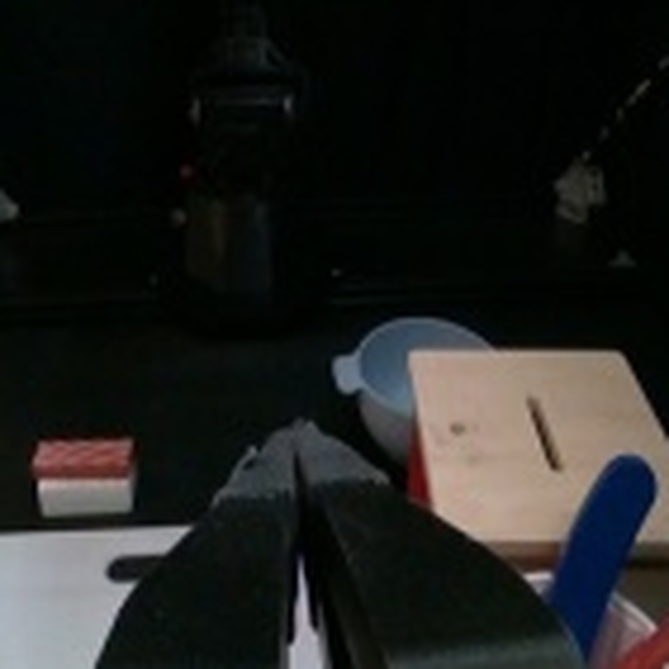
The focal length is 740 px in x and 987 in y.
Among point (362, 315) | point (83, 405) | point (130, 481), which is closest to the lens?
point (130, 481)

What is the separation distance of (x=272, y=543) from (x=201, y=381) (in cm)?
61.4

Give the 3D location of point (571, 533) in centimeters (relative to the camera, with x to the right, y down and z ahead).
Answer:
(11.6, 7.4, 37.6)

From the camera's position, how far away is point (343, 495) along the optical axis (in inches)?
4.34

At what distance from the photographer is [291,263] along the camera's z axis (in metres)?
0.80

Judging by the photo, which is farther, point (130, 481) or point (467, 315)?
point (467, 315)

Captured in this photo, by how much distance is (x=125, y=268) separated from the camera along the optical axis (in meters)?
0.84

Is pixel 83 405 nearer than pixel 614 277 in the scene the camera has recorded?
Yes

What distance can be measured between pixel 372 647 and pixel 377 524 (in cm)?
1.9

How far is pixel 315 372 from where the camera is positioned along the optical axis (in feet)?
2.36

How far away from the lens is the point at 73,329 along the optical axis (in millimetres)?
755

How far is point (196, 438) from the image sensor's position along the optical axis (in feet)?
2.09

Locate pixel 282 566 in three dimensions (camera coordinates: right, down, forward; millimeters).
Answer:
(-7, 22, 92)

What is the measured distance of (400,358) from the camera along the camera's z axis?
2.216 feet

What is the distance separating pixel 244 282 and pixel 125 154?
0.964 ft

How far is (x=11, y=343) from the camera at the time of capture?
0.73m

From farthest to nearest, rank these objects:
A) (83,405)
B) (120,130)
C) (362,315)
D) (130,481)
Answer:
(120,130), (362,315), (83,405), (130,481)

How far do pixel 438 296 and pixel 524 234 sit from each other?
18.5 cm

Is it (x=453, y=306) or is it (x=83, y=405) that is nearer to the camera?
(x=83, y=405)

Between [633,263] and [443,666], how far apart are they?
34.77 inches

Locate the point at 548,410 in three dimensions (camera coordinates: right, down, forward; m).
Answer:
(0.142, 0.039, 0.512)

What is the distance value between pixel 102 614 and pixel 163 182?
53.4 centimetres

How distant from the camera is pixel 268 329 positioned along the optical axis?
2.489ft
